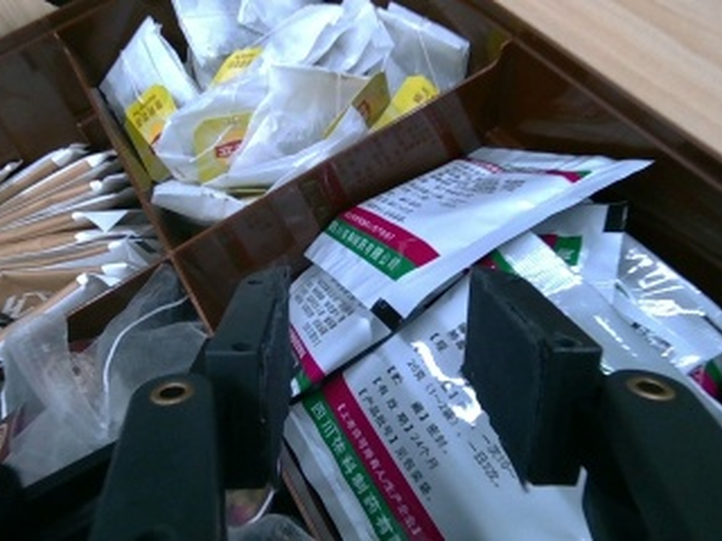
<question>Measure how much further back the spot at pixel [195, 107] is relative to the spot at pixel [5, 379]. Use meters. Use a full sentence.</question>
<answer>Along the viewing axis, the spot at pixel [195, 107] lies beyond the spot at pixel [5, 379] by 0.036 m.</answer>
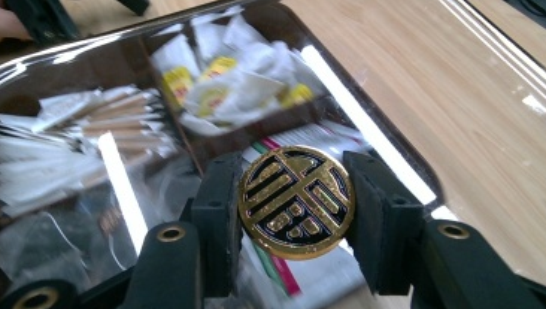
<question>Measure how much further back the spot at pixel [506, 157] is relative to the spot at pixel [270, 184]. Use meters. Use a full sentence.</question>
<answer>Along the viewing axis, the spot at pixel [506, 157] lies beyond the spot at pixel [270, 184] by 0.193 m.</answer>
